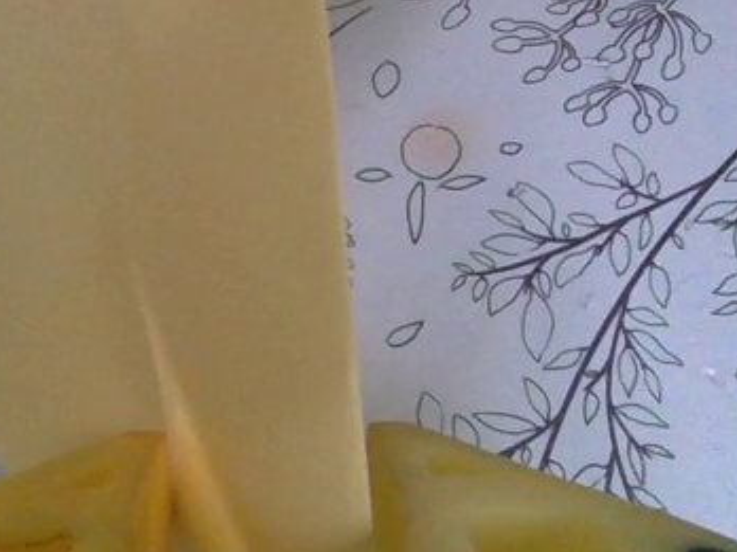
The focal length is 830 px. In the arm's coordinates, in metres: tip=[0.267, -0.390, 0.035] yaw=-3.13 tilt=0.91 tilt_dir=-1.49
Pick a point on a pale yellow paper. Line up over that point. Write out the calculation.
Pale yellow paper: at (60, 102)
Spot straight below the gripper: (268, 467)
Error right in the image ≈ -0.029 m
Error up in the image ≈ 0.049 m
Image right, in the arm's axes = (cos(yaw), sin(yaw)) = (cos(-3.13), sin(-3.13)) = (-1.000, -0.012)
Image up, in the arm's axes = (-sin(yaw), cos(yaw)) = (0.012, -1.000)
Move = error right × image right + error up × image up = -0.029 × (-1.000, -0.012) + 0.049 × (0.012, -1.000) = (0.030, -0.049) m
Target = tip + move = (0.267, -0.390) + (0.030, -0.049) = (0.297, -0.439) m
Length of the move = √(0.030² + (-0.049)²) = 0.057 m
Lined up already (within 0.02 m)? 0.057 ≥ 0.02, so no
